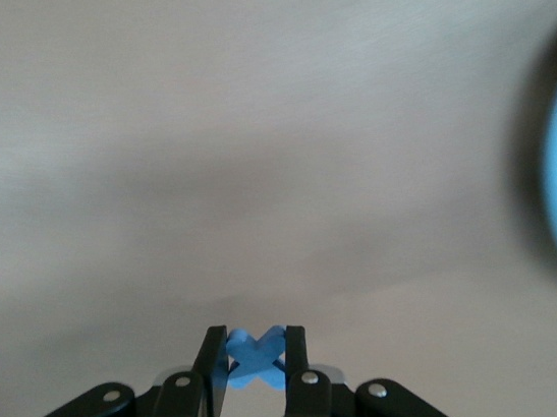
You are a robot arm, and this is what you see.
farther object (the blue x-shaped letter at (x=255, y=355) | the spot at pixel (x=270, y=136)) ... The spot at pixel (x=270, y=136).
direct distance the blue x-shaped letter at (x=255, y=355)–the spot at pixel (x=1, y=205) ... 6.4 inches.
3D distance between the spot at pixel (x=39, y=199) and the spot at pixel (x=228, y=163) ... 4.1 inches.
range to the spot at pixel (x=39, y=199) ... 8.3 inches.
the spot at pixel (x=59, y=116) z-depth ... 7.9 inches.
